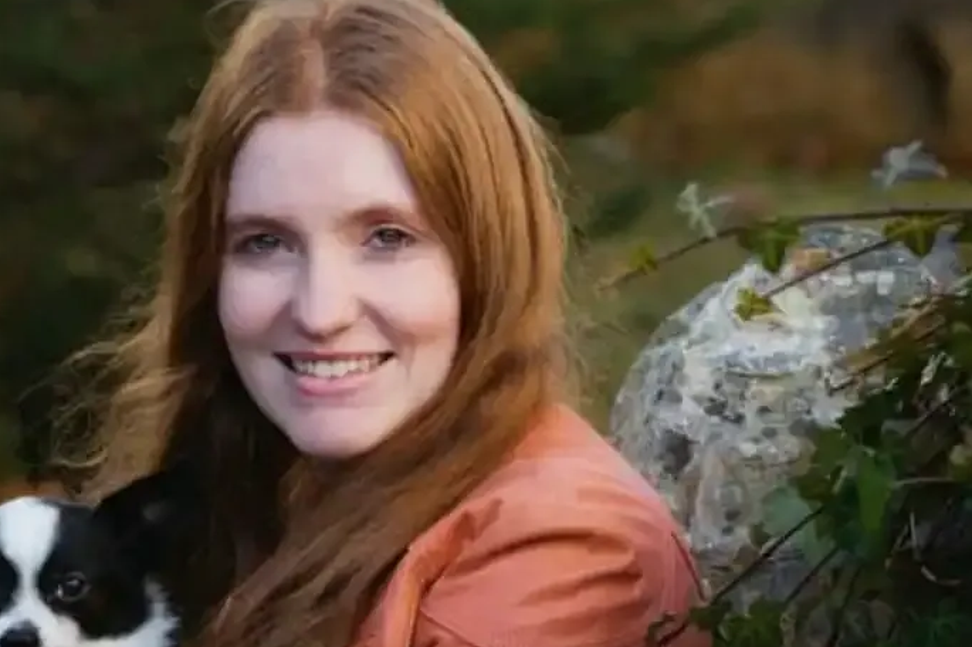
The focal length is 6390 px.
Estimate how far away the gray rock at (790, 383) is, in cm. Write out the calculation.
Edge pixels: (952, 247), (701, 578)
Real size ≈ 21.7 cm
Apparent size = √((952 − 701)² + (578 − 247)²) = 415 px
Depth = focal length × real size ÷ apparent size = 6390 × 21.7 ÷ 415 = 334.1 cm
